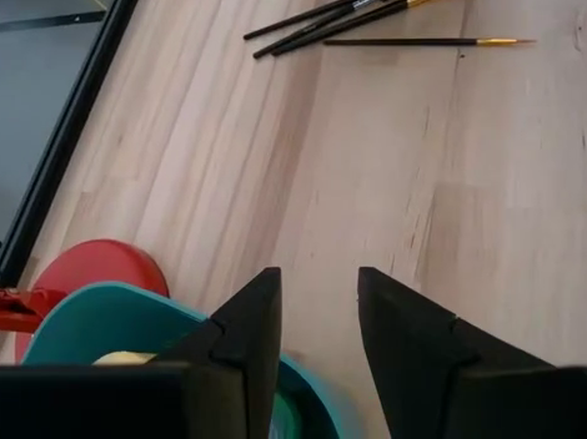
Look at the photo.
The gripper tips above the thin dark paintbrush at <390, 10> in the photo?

no

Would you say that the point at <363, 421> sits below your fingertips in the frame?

yes

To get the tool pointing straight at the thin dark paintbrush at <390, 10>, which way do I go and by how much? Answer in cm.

right: 8.2 and up: 10.7

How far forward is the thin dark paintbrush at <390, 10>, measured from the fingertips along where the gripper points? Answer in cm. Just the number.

30.1

